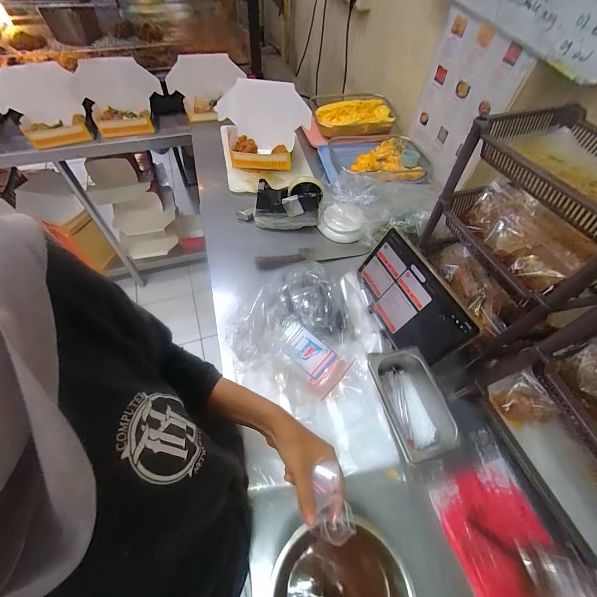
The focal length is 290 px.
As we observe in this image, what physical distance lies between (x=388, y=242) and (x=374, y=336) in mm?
191

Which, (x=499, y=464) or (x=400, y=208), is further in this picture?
(x=400, y=208)

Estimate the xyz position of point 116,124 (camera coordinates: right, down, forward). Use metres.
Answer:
(-0.671, -0.642, 1.080)

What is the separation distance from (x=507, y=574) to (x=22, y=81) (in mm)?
1850

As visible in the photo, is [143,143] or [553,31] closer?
[553,31]

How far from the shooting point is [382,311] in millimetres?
613

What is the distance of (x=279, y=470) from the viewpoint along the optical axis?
46.5 cm

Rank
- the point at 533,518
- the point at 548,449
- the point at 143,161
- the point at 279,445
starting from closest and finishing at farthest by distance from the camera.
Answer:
1. the point at 279,445
2. the point at 533,518
3. the point at 548,449
4. the point at 143,161

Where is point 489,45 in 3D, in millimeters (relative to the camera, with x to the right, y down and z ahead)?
(411, -545, 630)

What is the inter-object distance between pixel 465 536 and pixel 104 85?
5.345 feet

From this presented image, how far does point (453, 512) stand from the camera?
44.8 centimetres

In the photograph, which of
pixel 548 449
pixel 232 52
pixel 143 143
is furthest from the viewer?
pixel 232 52

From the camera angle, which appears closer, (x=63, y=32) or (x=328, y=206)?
(x=328, y=206)

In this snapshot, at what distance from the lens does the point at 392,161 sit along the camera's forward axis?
3.197 ft

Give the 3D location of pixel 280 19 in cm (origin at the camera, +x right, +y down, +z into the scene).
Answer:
(-12.7, -196.8, 206.4)

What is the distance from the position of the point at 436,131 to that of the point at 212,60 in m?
0.767

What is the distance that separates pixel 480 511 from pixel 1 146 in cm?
167.8

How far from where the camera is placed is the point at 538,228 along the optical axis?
0.471 meters

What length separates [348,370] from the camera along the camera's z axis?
0.538m

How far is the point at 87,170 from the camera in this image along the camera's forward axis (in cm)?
134.7

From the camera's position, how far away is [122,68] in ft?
3.490

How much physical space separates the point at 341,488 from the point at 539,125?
634 mm

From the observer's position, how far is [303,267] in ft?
2.148
